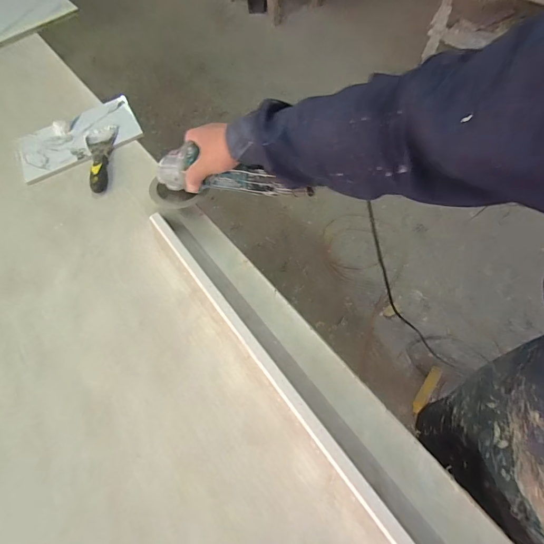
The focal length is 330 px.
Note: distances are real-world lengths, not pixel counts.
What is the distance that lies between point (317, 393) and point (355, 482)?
108mm

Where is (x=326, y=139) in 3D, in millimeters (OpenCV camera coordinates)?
(62, -150, 375)

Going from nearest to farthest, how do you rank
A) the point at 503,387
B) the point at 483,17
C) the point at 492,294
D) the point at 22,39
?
1. the point at 503,387
2. the point at 22,39
3. the point at 492,294
4. the point at 483,17

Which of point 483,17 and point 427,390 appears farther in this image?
point 483,17

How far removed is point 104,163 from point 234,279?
1.363 ft

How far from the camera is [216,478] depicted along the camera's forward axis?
1.293 ft

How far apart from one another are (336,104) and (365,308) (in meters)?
1.152

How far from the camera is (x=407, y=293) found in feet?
4.833

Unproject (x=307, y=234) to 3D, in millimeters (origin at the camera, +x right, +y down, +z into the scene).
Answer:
(181, -191, 1702)

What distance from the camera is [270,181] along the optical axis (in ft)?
1.648

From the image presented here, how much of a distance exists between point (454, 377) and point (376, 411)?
1.009 meters

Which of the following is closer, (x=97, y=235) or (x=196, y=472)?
(x=196, y=472)

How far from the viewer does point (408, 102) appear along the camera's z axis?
29.9cm

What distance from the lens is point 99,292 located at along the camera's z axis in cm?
54.8

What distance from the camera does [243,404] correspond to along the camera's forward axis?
17.12 inches

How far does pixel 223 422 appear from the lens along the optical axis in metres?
0.426

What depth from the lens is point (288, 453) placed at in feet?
1.317

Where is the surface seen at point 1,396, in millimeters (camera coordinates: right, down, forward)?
(-394, 182, 481)

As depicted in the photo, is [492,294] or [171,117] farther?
[171,117]

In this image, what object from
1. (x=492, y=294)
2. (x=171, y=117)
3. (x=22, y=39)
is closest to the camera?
(x=22, y=39)

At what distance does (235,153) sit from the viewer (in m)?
0.459

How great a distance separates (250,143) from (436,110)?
0.233 m

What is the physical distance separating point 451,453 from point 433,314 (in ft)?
2.963
